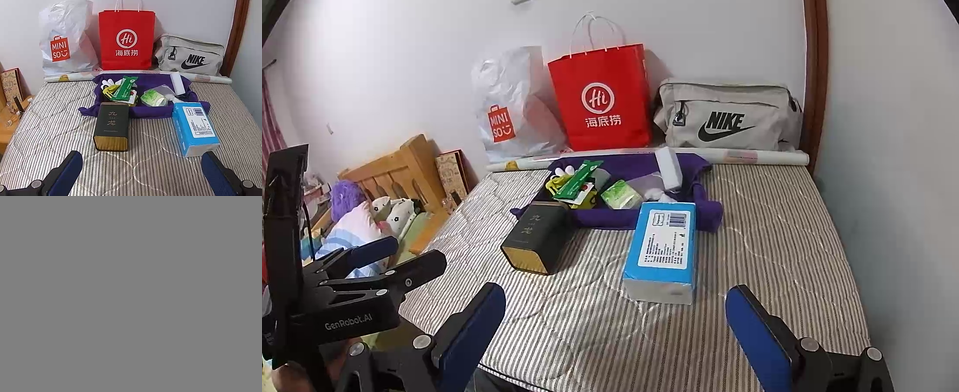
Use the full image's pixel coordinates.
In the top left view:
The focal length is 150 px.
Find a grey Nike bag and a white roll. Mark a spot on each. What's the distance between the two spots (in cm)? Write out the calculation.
Grey Nike bag: at (191, 57), depth ≈ 62.2 cm
White roll: at (177, 83), depth ≈ 50.4 cm
Difference in the image plane ≈ 17.8 cm
Depth difference = 62.2 - 50.4 = 11.8 cm
Straight-line distance = √(difference in the image plane² + depth difference²) = √(17.8² + 11.8²) = 21.4 cm
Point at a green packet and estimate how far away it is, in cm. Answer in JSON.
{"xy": [125, 88], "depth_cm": 48.2}
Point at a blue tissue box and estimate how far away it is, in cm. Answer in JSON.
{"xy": [194, 129], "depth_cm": 36.2}
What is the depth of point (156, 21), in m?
0.637
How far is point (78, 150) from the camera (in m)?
0.355
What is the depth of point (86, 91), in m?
0.546
